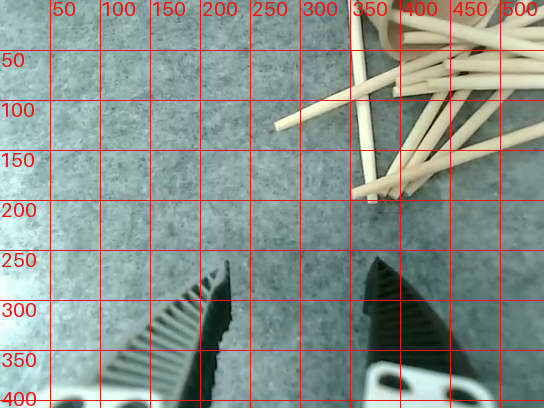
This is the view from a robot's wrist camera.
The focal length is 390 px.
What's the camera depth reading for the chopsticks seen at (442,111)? 14.5 cm.
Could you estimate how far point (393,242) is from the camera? 13.8 cm.
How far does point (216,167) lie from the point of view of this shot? 15.5 cm.
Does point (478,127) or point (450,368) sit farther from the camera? Point (478,127).
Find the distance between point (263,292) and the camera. 14.0 cm.
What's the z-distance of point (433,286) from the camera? 13.3 cm.
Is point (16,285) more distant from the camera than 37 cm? No.
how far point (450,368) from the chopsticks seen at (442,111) 9.9 cm.
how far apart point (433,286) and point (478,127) 6.1 cm.
